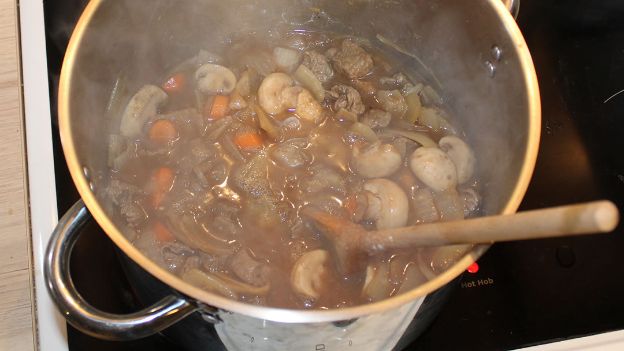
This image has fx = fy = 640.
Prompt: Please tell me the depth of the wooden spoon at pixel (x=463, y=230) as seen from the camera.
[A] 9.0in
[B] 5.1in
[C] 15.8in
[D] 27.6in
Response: C

